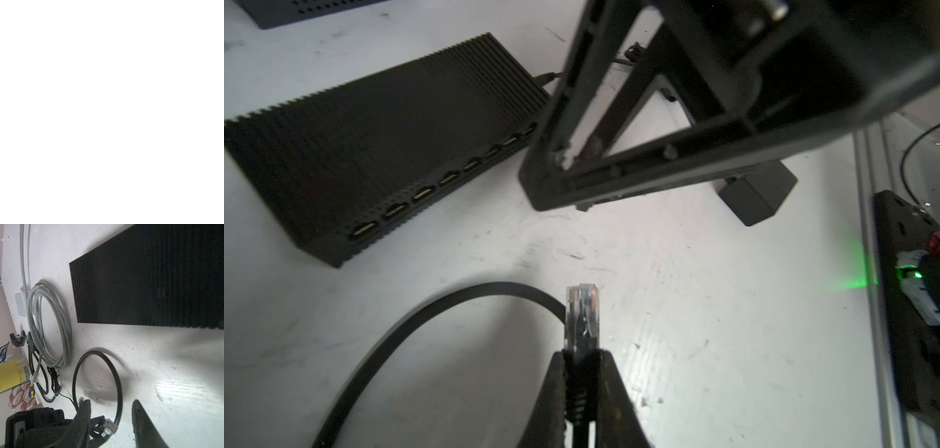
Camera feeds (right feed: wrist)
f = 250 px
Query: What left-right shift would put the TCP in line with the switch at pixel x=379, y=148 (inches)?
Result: Left: 3.7 in
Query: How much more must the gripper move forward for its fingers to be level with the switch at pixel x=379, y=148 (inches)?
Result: 2.4 in
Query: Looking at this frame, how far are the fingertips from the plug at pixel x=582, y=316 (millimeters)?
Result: 17 mm
